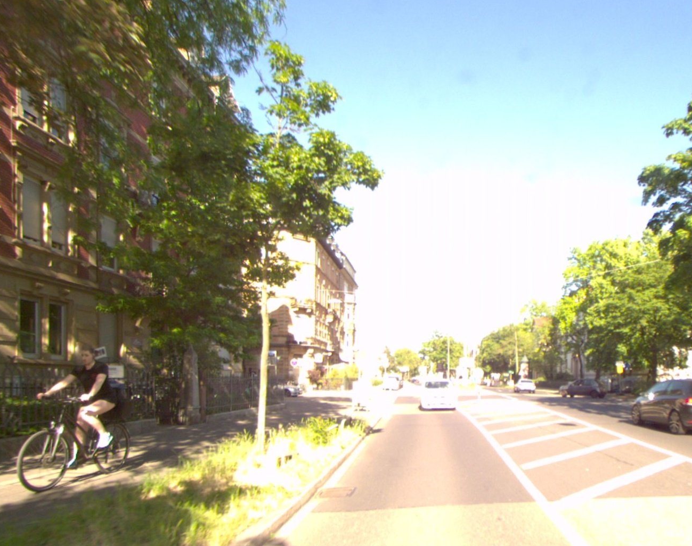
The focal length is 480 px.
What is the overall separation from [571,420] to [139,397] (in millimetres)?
12409

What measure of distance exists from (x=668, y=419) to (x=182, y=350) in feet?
43.2

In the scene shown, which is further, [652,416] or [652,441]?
[652,416]

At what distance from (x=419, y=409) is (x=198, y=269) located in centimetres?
1175

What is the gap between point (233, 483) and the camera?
6649mm

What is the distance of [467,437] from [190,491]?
7527 millimetres

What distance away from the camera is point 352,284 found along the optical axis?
74.8 m

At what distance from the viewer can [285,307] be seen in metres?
48.3

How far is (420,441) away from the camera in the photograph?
38.8 ft

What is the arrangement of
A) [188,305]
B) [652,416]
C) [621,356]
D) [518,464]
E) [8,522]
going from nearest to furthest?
[8,522]
[518,464]
[652,416]
[188,305]
[621,356]

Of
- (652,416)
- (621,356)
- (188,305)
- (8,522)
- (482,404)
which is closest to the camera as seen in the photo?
(8,522)

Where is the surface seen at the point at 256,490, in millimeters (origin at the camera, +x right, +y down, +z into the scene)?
(-1188, 2885, 6346)

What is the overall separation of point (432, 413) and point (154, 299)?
40.0ft

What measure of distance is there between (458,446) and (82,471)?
23.2 ft

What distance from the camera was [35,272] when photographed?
1695 cm

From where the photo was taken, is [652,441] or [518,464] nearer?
[518,464]

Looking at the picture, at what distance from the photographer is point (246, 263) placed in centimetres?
873

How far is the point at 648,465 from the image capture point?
22.1ft

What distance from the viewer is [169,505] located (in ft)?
18.3

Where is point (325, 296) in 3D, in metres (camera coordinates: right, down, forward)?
(-1.89, 2.71, 55.31)

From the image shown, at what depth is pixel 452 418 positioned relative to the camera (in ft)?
56.1

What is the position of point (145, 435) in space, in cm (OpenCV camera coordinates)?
(-434, 362, 1121)

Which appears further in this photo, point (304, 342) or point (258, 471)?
point (304, 342)
